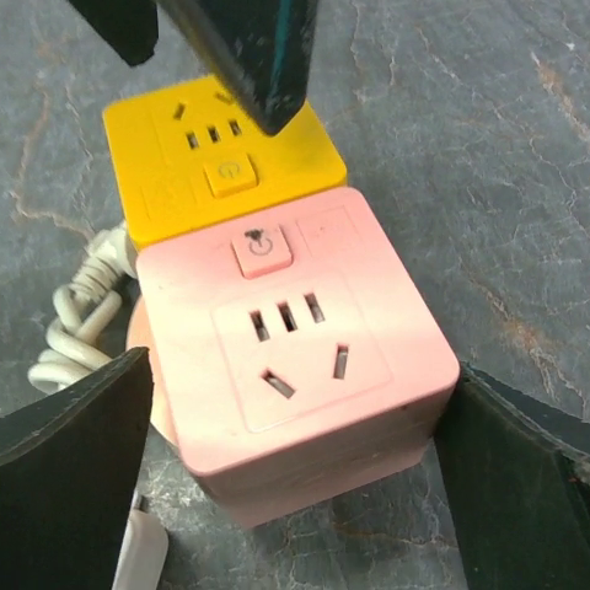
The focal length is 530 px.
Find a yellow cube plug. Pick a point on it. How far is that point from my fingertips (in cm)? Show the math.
Where the fingertips would meet: pixel (287, 356), depth ≈ 15.0 cm
Yellow cube plug: pixel (203, 171), depth ≈ 14.1 cm
Ahead = object depth - fingertip depth = 14.1 - 15.0 = -0.9 cm
Right of the fingertips ≈ -2.2 cm
Down from the fingertips ≈ -5.0 cm
Distance = √(ahead² + right² + down²) = √((-0.9)² + (-2.2)² + (-5.0)²) = 5.5 cm
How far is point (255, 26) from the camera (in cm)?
10.3
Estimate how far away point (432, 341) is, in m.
0.11
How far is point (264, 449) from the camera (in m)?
0.10
